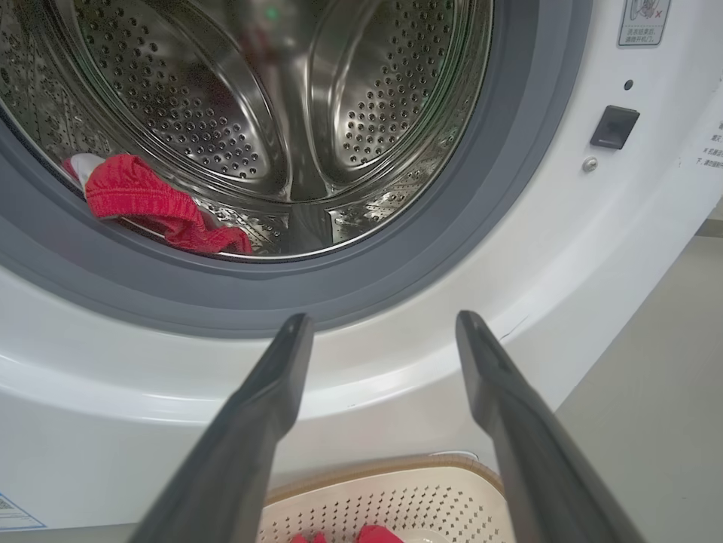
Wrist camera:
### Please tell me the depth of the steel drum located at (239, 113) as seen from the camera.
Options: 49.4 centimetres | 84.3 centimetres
49.4 centimetres

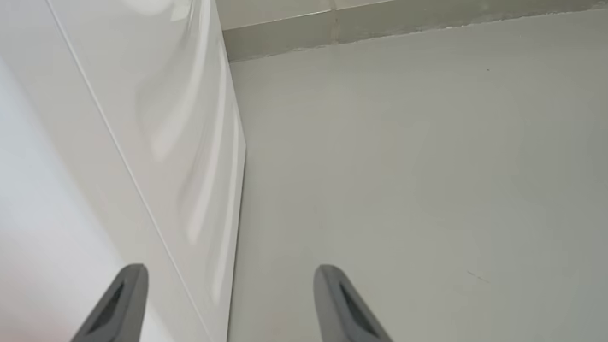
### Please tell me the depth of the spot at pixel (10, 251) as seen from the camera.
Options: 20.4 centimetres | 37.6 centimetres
20.4 centimetres

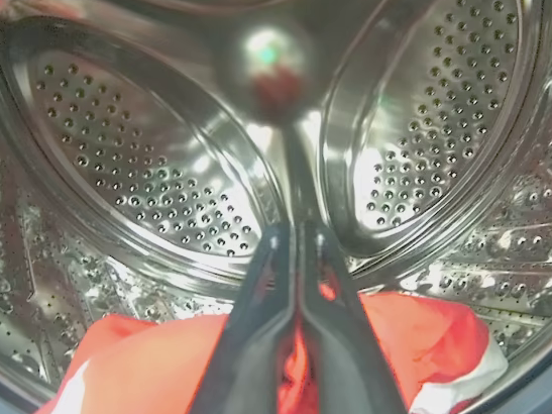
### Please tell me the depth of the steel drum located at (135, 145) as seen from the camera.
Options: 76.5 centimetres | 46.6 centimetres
46.6 centimetres

